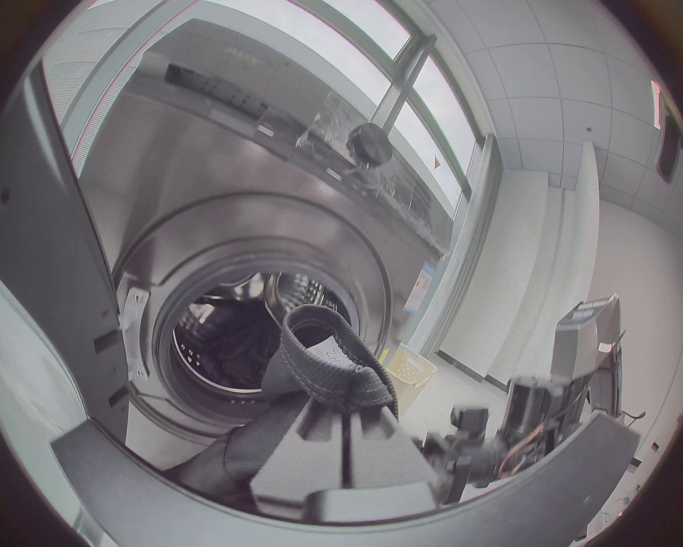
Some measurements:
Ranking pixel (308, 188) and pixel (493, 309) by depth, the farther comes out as pixel (493, 309).
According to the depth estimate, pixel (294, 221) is 20.6 centimetres from the camera.
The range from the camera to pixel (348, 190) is 21.8 centimetres.
